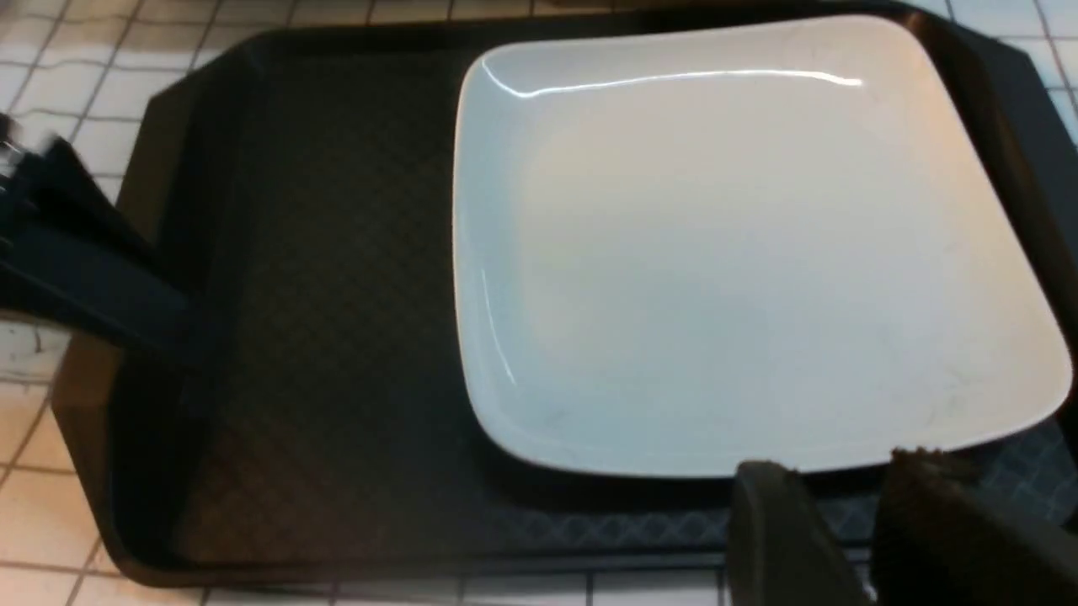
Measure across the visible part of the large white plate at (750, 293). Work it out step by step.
Real span ≈ 25.7 cm
Edges: (455, 275), (1010, 227)
Apparent span = √((1010 − 455)² + (275 − 227)²) = 557 px
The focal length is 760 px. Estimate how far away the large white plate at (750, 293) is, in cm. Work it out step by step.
Distance = focal length × real span ÷ apparent span = 760 × 25.7 ÷ 557 = 35.1 cm
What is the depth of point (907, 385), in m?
0.32
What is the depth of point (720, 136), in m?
0.40
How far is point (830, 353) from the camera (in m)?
0.33
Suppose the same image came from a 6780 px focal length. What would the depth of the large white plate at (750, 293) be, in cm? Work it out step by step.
Distance = focal length × real span ÷ apparent span = 6780 × 25.7 ÷ 557 = 312.8 cm
